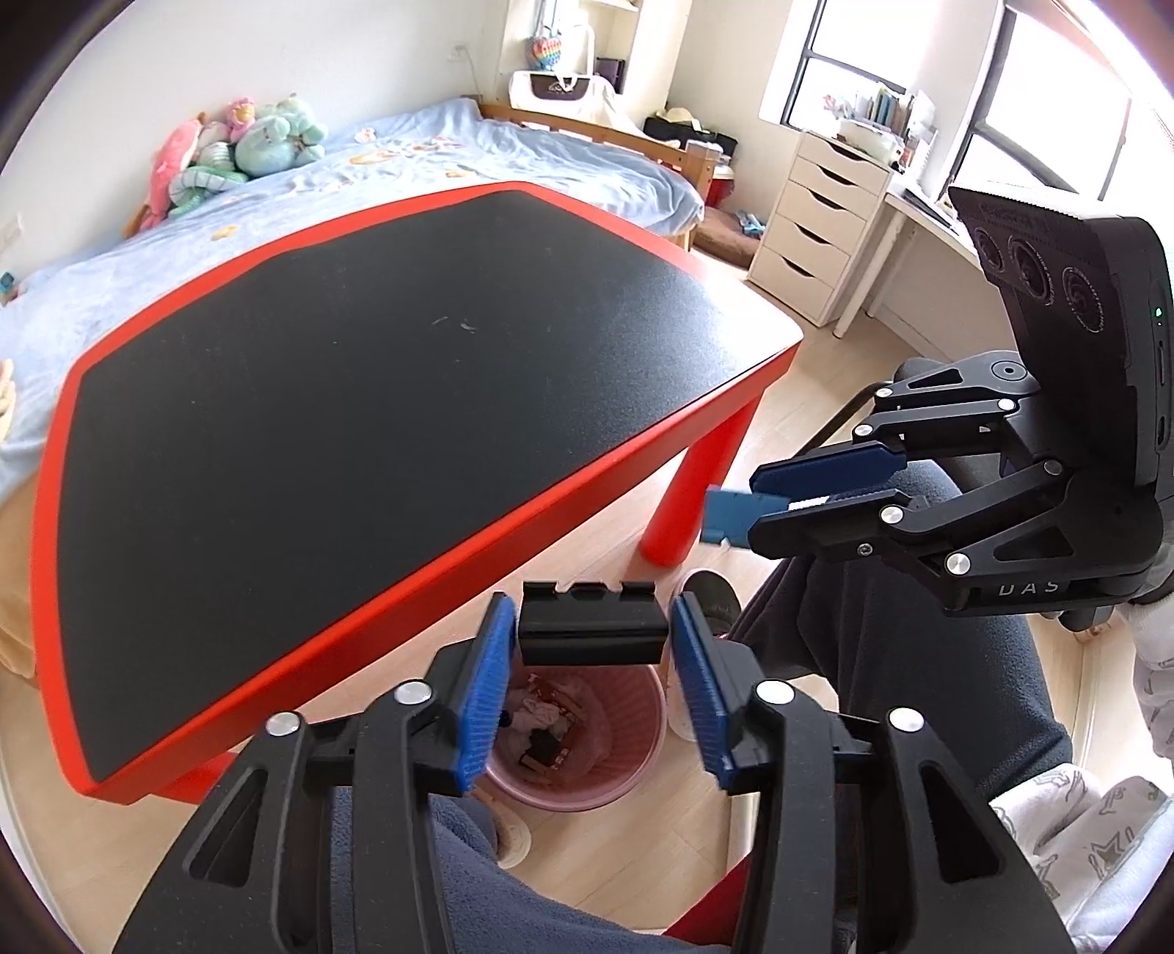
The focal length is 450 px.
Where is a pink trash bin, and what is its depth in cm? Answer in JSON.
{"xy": [629, 693], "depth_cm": 49.8}
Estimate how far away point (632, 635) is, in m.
0.111
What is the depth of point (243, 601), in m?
0.174
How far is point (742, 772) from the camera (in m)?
0.062
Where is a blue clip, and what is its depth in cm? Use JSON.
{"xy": [731, 511], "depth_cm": 15.4}
